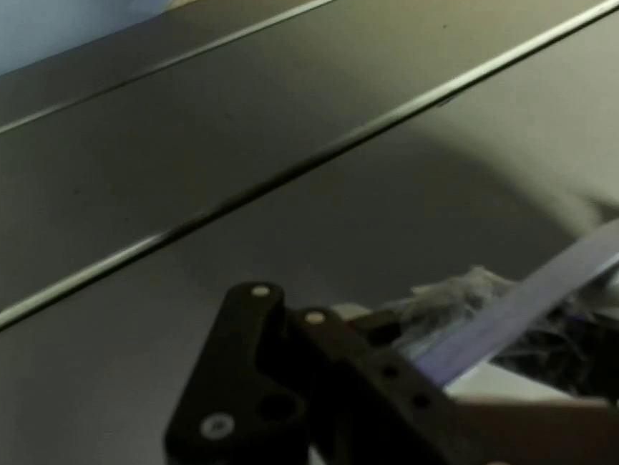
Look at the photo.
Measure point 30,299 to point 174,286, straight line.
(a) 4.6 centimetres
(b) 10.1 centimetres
(a)
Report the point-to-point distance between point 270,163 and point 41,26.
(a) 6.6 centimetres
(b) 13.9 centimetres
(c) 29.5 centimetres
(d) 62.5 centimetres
(b)
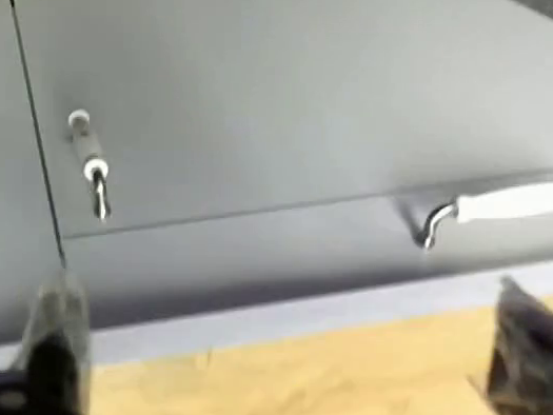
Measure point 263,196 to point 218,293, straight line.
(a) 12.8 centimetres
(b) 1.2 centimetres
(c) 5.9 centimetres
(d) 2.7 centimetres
(a)
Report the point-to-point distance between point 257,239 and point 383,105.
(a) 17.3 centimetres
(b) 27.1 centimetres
(b)
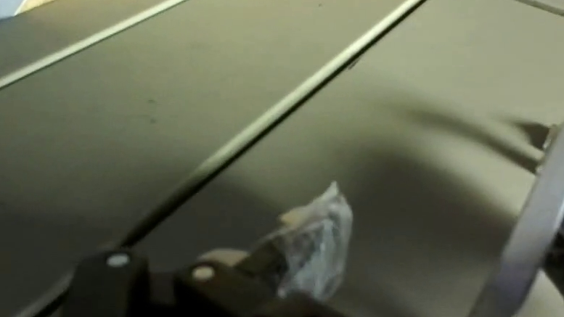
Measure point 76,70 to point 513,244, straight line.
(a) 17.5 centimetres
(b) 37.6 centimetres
(a)
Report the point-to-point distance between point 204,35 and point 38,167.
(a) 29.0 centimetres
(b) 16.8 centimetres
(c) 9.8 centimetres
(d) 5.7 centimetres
(c)
